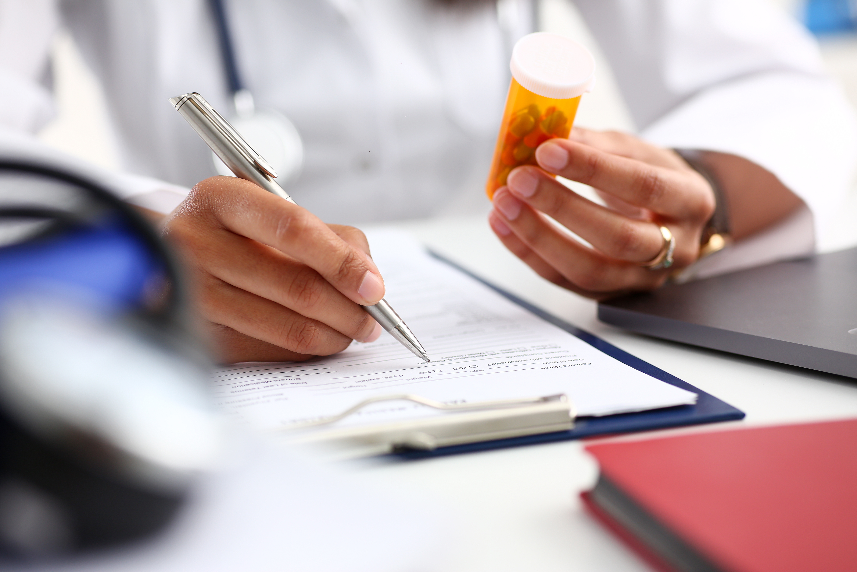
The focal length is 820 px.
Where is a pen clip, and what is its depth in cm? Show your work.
Location: (228, 132)
Endpoints: (185, 93), (276, 177)
Span in pixels = √((276 - 185)² + (177 - 93)²) = 124 px
Real span ≈ 5.0 cm
Distance from the camera = focal length · real span / span in pixels = 820 · 5.0 / 124 = 33.1 cm
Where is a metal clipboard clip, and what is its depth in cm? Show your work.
Location: (438, 424)
Endpoints: (286, 437), (574, 412)
Span in pixels = √((574 - 286)² + (437 - 412)²) = 289 px
Real span ≈ 9.3 cm
Distance from the camera = focal length · real span / span in pixels = 820 · 9.3 / 289 = 26.4 cm
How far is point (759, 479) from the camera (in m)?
0.221
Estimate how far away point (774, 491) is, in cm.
21.6
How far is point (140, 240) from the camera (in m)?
0.196
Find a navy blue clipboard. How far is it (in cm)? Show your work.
Location: (600, 423)
Endpoints: (394, 454), (744, 415)
Span in pixels = √((744 - 394)² + (454 - 415)²) = 352 px
Real span ≈ 11.7 cm
Distance from the camera = focal length · real span / span in pixels = 820 · 11.7 / 352 = 27.3 cm
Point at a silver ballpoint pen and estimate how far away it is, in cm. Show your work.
Location: (265, 179)
Endpoints: (182, 97), (427, 359)
Span in pixels = √((427 - 182)² + (359 - 97)²) = 359 px
Real span ≈ 14.4 cm
Distance from the camera = focal length · real span / span in pixels = 820 · 14.4 / 359 = 32.9 cm
